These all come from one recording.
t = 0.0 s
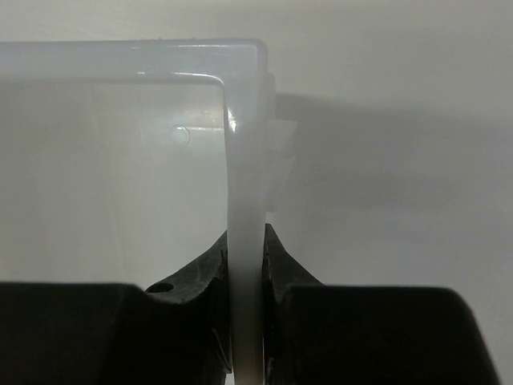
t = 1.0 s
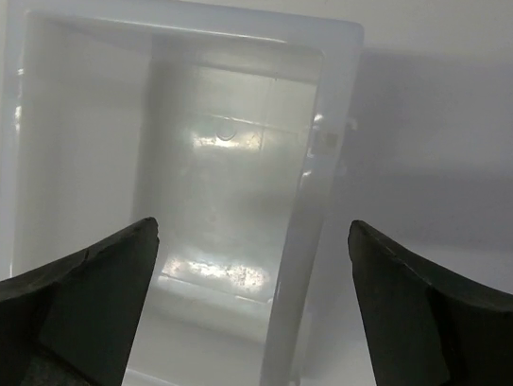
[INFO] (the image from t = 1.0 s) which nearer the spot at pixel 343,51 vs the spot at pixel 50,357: the spot at pixel 50,357
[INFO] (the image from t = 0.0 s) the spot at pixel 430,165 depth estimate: 8.9 inches
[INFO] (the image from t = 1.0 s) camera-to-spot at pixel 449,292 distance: 3.0 inches
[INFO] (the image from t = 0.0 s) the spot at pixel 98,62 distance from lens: 4.3 inches
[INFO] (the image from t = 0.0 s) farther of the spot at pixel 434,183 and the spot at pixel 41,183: the spot at pixel 434,183
